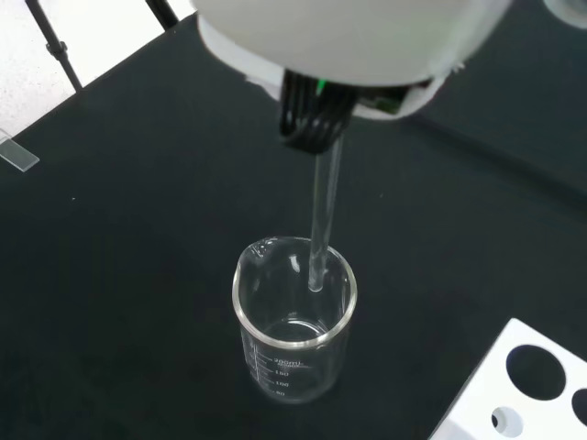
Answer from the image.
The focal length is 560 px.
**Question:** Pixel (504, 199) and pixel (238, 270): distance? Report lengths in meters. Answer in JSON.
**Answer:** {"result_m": 0.262}

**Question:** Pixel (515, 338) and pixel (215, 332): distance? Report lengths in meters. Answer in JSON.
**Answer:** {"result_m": 0.197}

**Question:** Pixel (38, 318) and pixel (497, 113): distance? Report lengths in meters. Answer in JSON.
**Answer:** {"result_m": 0.427}

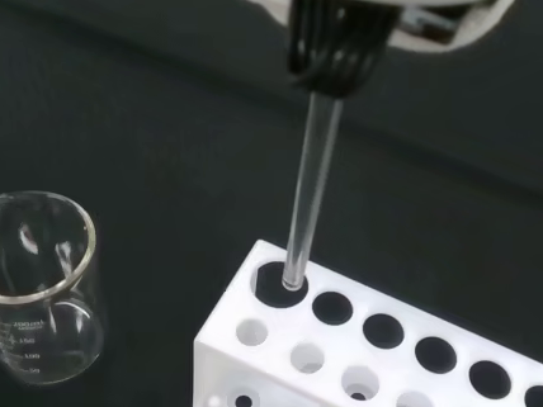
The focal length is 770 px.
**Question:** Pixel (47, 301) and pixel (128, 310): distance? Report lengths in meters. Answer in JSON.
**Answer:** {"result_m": 0.106}

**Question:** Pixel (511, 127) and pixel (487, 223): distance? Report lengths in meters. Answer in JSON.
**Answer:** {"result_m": 0.106}

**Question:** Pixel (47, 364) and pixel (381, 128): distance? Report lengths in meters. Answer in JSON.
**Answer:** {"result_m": 0.306}

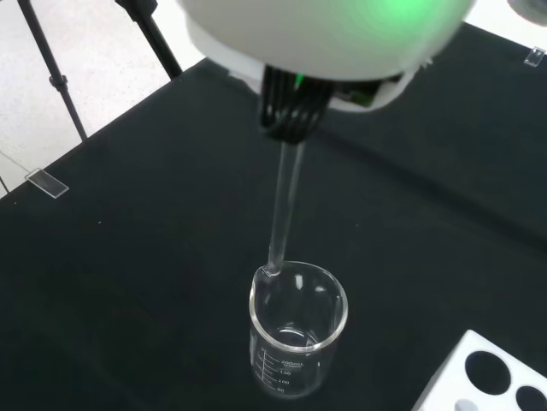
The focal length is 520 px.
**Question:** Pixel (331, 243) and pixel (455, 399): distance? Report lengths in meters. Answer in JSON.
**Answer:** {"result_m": 0.206}

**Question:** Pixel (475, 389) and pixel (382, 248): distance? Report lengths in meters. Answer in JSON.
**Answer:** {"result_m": 0.190}

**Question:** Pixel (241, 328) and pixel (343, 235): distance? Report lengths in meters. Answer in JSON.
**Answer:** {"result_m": 0.141}

